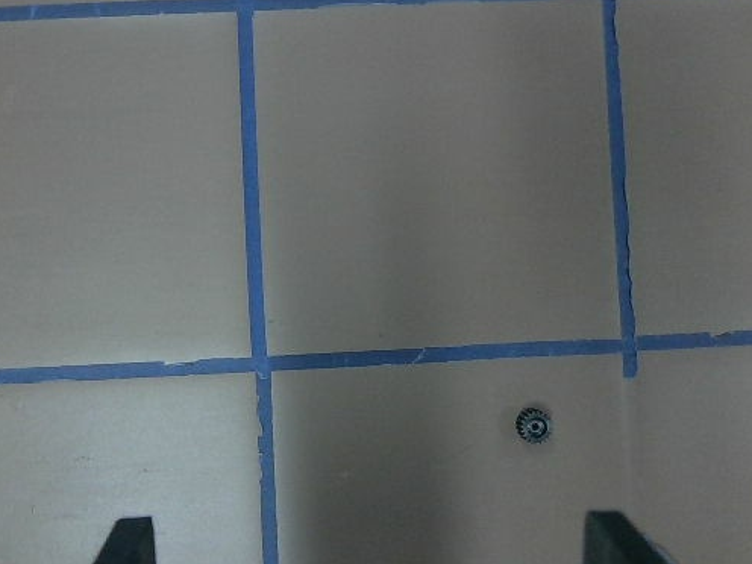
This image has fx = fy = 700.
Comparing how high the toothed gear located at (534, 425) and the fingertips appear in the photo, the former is higher.
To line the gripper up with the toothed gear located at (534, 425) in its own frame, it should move 13.2 centimeters right and 7.3 centimeters down.
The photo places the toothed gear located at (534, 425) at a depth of 46.0 centimeters.
